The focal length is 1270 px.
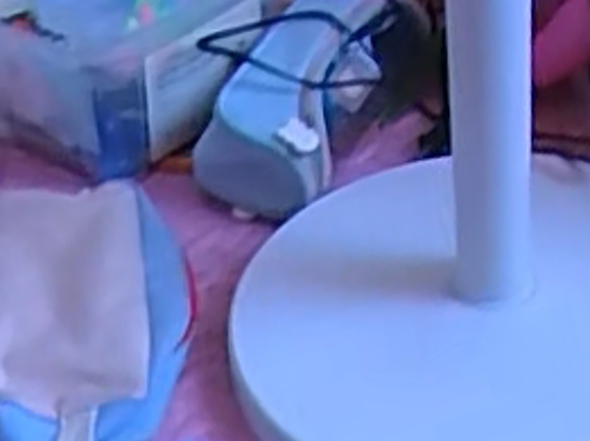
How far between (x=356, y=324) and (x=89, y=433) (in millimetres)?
163

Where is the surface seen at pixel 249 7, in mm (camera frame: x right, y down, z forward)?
(-30, -143, 856)

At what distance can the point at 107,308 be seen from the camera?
0.664 m

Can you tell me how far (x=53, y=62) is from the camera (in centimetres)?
82.3

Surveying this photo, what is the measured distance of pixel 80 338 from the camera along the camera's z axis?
661mm

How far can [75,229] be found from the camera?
72.8cm

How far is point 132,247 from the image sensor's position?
716 millimetres

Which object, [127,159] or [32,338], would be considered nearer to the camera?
[32,338]

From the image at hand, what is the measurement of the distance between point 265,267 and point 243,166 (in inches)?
3.47

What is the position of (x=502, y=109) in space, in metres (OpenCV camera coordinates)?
(0.100, -0.053, 0.611)

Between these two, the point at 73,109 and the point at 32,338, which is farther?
the point at 73,109

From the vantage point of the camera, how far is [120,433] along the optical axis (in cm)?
63.7

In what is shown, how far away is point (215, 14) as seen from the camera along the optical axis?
2.783 ft

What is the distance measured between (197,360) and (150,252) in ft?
0.229

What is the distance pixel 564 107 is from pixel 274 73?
203mm

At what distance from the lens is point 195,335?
706 millimetres

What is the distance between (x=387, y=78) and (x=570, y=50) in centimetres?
12.7

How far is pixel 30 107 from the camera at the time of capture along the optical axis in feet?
2.933

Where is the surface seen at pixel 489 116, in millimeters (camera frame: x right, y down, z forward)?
(94, -50, 614)
